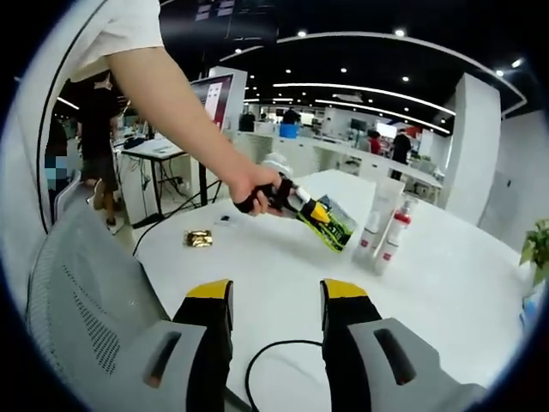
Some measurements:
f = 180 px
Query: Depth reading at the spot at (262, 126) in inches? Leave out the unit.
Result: 135.4
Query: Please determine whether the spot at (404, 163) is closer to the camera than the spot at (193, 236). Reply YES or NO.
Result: NO
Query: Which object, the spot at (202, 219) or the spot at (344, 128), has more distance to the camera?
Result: spot at (344, 128)
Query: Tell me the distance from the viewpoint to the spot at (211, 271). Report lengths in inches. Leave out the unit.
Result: 11.6
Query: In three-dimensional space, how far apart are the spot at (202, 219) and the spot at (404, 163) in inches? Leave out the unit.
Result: 178.2
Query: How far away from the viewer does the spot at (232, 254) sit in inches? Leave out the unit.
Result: 13.5
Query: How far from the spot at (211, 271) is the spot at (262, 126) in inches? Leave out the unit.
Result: 140.1
